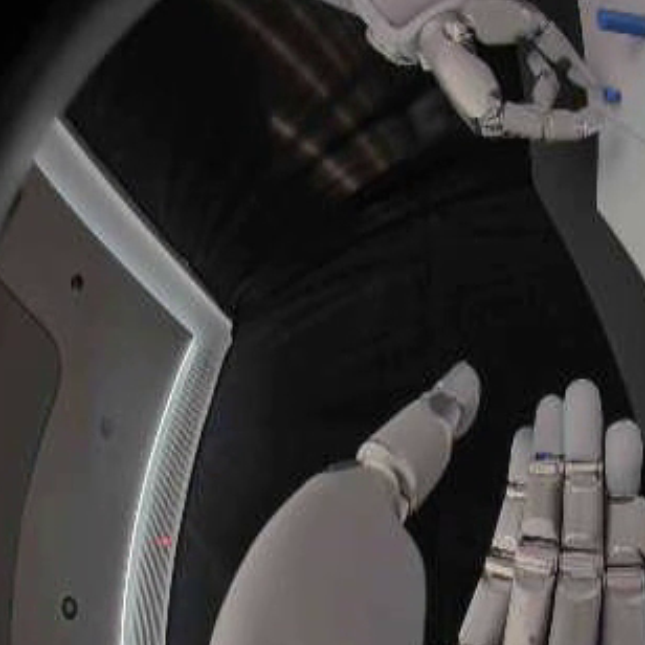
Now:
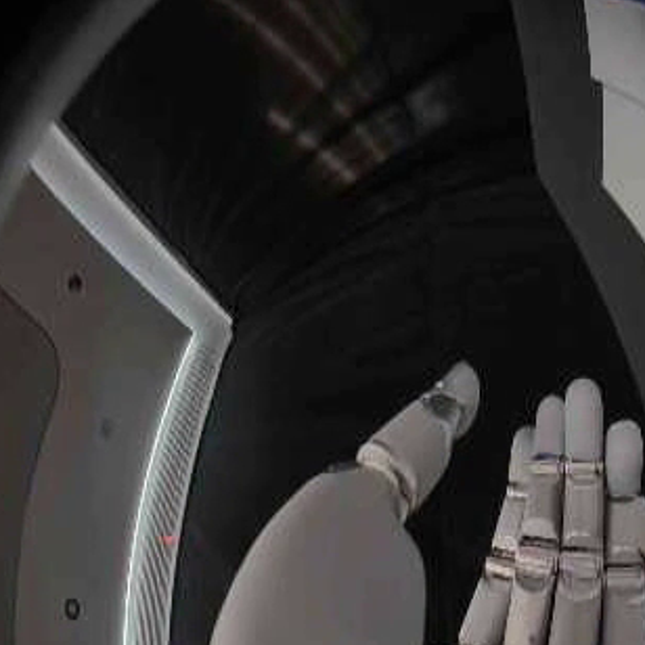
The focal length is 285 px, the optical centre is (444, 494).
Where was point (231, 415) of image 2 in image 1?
[231, 417]
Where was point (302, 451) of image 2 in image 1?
[302, 454]
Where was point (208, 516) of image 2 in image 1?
[207, 517]
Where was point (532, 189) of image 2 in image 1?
[530, 200]
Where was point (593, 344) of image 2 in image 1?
[587, 354]
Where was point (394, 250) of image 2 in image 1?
[394, 257]
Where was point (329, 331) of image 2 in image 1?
[330, 337]
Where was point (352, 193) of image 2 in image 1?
[353, 201]
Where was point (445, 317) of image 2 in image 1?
[443, 325]
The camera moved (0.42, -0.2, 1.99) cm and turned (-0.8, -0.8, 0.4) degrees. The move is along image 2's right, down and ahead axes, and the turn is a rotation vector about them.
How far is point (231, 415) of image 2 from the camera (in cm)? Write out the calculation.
Same point in image 1: (231, 417)
Lens distortion: too large to triangulate
Depth ≈ 107.0 cm
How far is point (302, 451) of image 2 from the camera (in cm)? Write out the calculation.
Same point in image 1: (302, 454)
Lens distortion: too large to triangulate
Depth ≈ 82.7 cm
